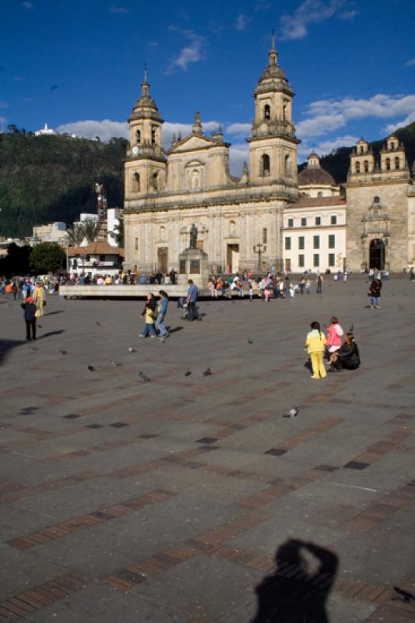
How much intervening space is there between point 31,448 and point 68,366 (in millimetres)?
6385

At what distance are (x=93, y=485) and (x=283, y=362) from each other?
8.13 meters

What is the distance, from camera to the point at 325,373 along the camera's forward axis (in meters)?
12.7

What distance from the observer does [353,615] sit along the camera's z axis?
4.26 m

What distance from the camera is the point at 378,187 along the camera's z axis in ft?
205

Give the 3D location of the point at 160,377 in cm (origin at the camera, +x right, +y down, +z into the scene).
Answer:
(-94, 131, 1298)

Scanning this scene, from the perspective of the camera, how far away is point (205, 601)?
4438 mm

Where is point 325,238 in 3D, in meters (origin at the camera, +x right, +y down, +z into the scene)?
(11.86, -7.35, 65.81)

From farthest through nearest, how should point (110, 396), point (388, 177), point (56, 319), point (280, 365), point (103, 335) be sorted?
1. point (388, 177)
2. point (56, 319)
3. point (103, 335)
4. point (280, 365)
5. point (110, 396)

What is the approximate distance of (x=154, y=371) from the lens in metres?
13.6

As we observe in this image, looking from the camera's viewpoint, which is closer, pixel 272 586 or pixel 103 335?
pixel 272 586

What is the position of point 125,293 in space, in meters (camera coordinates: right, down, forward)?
(-5.09, -1.09, 40.59)

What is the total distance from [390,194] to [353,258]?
23.3 feet

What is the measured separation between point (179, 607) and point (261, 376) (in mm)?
8561

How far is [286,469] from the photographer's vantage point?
7.25 metres

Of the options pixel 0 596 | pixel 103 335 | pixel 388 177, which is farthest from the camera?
pixel 388 177

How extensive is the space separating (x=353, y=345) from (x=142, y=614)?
9533 millimetres

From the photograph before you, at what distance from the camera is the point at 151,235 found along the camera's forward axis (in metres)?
78.8

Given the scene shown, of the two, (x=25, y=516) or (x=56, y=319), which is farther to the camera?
(x=56, y=319)

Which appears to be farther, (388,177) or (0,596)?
(388,177)

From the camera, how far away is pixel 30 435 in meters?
8.88

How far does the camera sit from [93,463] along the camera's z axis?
7578 mm

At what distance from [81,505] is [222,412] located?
161 inches
